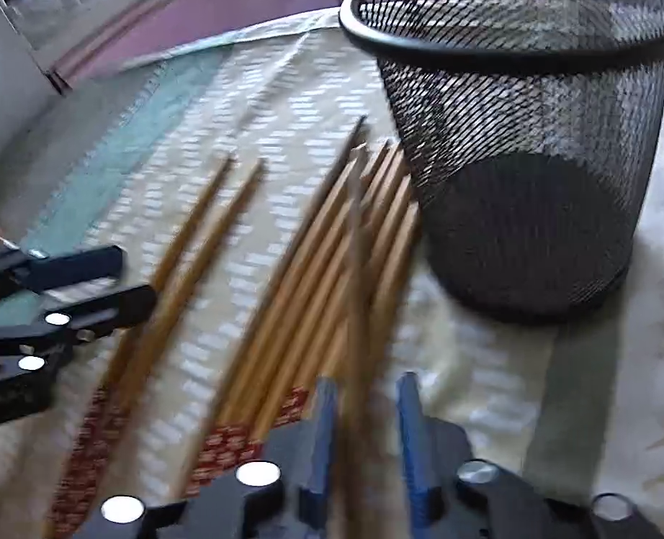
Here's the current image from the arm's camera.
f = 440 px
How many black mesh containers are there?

Just one

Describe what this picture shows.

Dark gripper jaws are over a patterned cloth where wooden sticks with red patterned ends lie beside a black mesh holder.

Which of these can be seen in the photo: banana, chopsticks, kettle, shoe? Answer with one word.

Chopsticks

Point (210,424) and point (624,96): which of them is farther from the lens?

point (210,424)

For this image, determine the depth of point (297,257).

182 mm

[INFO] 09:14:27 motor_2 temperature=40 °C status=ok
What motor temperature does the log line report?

40 °C

How far into the scene is the dark wooden chopstick near (358,332), counting from the camera?

150 mm

